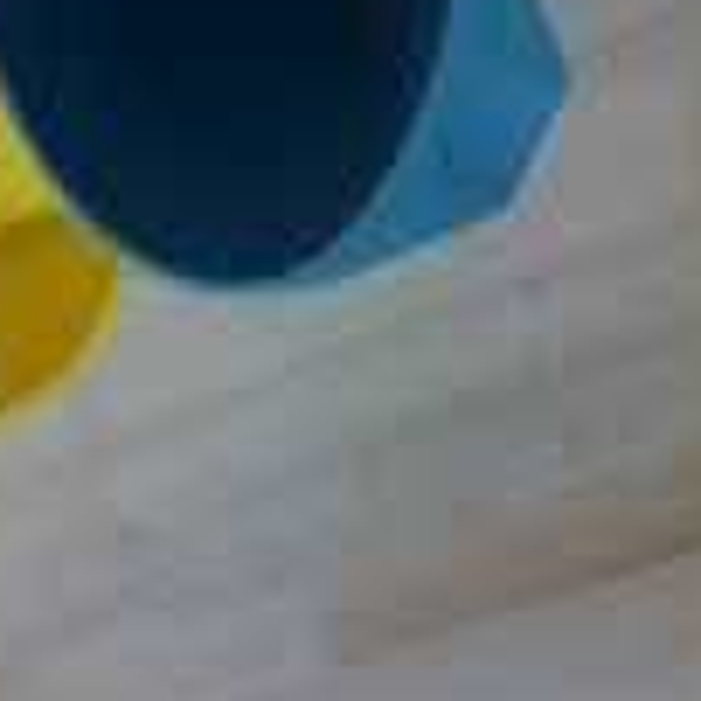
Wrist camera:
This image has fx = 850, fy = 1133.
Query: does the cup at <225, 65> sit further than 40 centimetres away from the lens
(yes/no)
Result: No
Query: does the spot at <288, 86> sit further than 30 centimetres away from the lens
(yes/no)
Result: No
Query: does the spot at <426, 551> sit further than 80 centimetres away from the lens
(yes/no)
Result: No
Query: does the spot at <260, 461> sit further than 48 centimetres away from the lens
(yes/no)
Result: No
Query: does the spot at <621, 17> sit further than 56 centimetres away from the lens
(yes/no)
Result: No
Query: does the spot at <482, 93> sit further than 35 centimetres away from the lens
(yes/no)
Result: No
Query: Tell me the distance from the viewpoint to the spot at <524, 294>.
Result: Its depth is about 27.3 centimetres.
